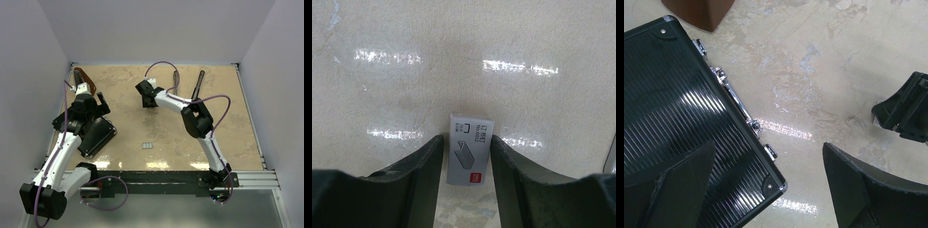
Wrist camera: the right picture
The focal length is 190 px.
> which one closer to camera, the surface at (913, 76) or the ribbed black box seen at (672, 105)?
ribbed black box seen at (672, 105)
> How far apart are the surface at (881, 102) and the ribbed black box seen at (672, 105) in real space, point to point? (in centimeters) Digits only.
35.3
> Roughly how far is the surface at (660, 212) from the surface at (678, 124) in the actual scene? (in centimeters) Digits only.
17.6
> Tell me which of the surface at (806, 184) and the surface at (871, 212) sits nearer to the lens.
surface at (871, 212)
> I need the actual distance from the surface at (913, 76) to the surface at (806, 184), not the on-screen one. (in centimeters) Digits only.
24.6
